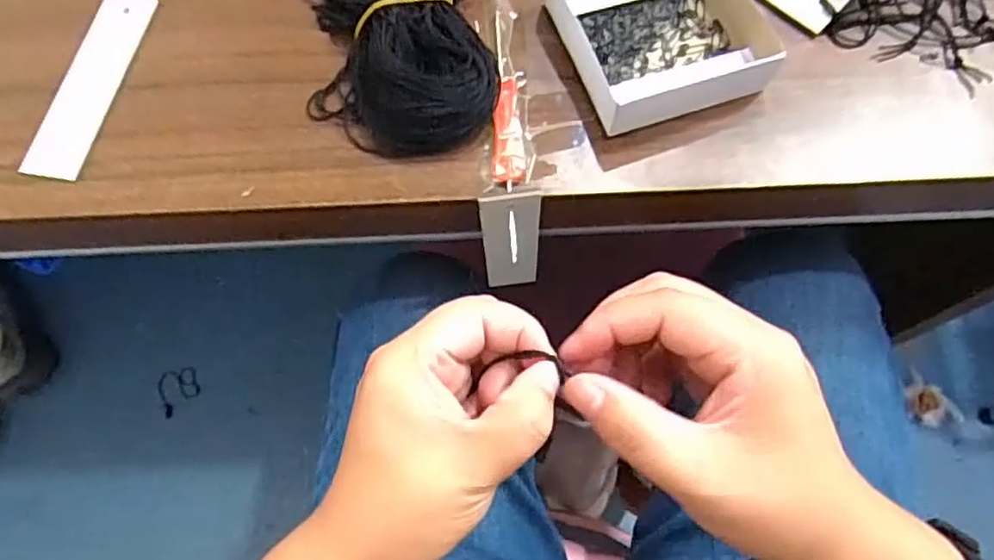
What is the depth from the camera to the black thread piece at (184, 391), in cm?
108.2
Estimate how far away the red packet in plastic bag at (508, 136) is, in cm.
35.6
